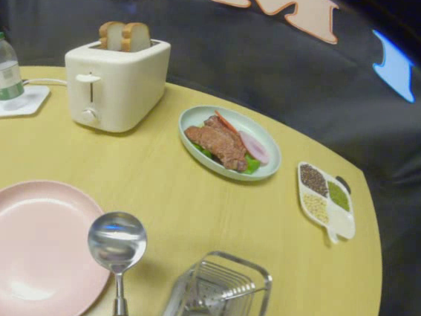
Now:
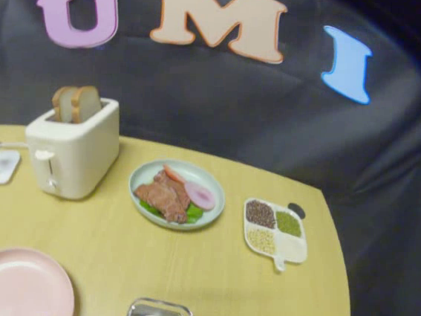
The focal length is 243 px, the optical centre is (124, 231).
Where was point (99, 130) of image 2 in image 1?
[151, 63]
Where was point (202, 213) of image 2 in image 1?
[258, 166]
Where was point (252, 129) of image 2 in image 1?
[302, 95]
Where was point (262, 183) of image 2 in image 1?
[312, 150]
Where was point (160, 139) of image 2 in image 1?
[206, 91]
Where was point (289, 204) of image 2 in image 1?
[337, 177]
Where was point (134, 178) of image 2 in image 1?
[183, 119]
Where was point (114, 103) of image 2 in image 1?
[165, 44]
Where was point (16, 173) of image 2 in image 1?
[45, 106]
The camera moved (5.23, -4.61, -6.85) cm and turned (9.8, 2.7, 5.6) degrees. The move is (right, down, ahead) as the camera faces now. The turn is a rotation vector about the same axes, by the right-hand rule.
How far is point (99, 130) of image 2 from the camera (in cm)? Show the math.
Same point in image 1: (151, 63)
Lens distortion: too large to triangulate
Depth ≈ 42.9 cm
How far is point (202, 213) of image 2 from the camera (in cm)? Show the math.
Same point in image 1: (258, 166)
Lens distortion: too large to triangulate
Depth ≈ 46.3 cm
